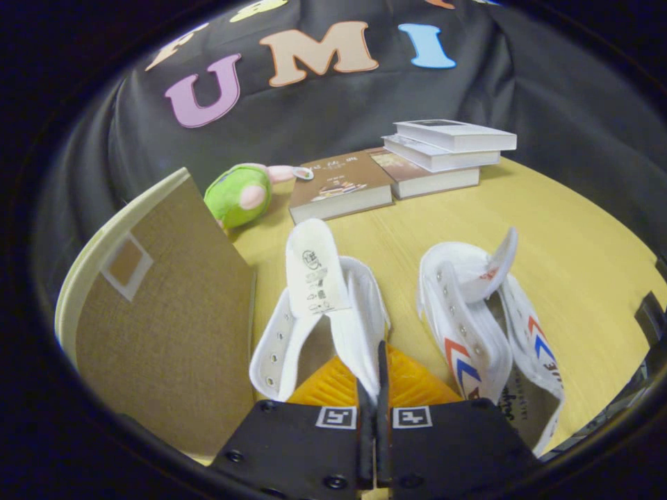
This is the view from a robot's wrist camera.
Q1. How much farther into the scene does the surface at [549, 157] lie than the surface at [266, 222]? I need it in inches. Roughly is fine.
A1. 2 inches.

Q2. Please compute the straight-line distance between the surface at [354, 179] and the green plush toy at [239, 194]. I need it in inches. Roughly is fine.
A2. Approximately 8 inches.

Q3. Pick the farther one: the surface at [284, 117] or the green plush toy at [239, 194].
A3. Farther: the surface at [284, 117]

